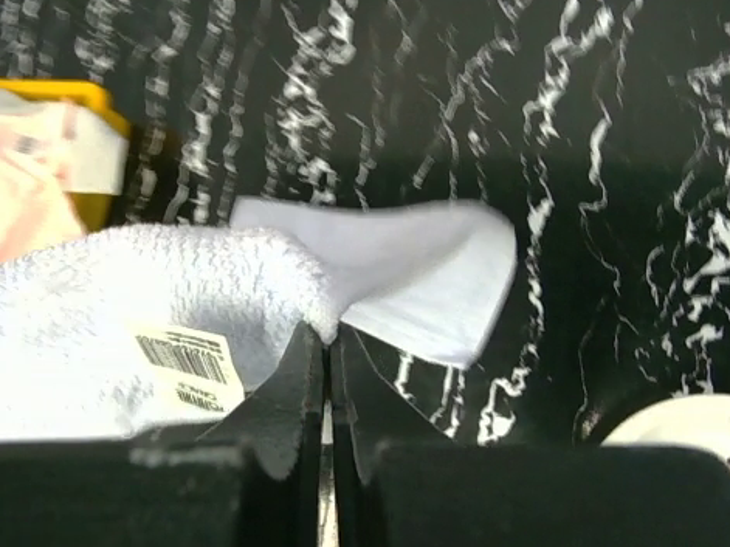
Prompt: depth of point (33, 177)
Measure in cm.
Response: 53.8cm

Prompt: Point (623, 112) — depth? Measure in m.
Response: 0.456m

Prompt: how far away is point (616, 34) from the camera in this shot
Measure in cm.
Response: 46.7cm

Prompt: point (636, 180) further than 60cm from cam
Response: Nope

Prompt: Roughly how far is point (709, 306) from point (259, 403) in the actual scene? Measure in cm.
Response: 40.9cm

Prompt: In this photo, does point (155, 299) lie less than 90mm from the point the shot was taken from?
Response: Nope

